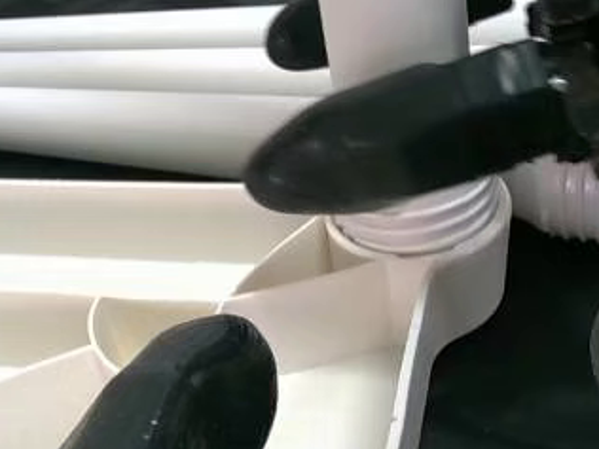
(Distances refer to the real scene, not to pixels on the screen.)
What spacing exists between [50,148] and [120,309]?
163 mm

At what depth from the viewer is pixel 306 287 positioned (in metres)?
0.22

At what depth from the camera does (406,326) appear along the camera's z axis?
0.22 meters

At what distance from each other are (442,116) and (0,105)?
26.9 centimetres

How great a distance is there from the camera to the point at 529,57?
16.6cm

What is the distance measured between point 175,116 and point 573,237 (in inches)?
6.57

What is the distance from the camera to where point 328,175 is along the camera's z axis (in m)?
0.19

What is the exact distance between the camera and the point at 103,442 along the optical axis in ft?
0.23

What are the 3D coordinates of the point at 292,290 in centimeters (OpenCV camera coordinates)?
(-0.1, 1.8, 21.6)

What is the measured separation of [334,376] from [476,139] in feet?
0.28

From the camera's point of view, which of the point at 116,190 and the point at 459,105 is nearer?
the point at 459,105

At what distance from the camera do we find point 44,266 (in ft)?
0.95

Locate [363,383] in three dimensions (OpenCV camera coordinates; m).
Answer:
(0.018, 0.045, 0.216)

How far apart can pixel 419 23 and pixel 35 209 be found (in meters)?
0.16

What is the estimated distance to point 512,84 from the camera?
0.17 meters

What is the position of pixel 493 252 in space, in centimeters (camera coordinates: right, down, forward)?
(5.7, 0.8, 22.0)

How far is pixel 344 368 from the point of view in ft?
0.73

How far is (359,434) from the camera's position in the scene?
0.20 metres

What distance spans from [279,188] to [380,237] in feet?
0.11
